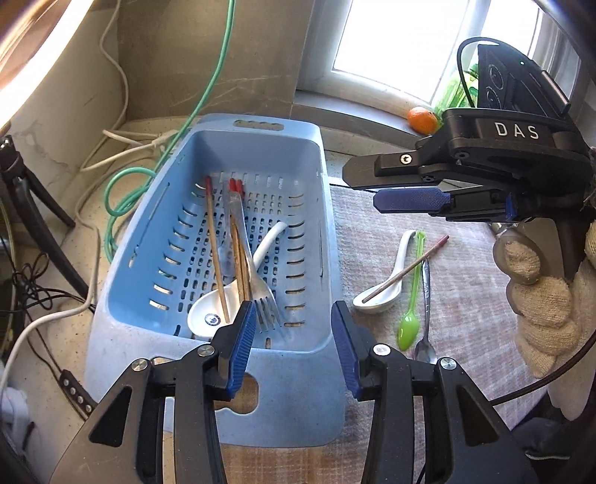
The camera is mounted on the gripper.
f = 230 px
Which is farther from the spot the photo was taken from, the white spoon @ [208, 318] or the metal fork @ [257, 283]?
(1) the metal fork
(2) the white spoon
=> 1
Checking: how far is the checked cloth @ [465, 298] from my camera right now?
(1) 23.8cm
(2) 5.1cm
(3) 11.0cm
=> 1
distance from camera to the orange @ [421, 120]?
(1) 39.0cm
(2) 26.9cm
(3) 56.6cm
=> 1
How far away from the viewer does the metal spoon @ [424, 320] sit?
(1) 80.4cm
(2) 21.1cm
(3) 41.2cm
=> 2
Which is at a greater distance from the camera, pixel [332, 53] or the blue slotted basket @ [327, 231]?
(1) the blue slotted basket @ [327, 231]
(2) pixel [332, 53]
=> 2
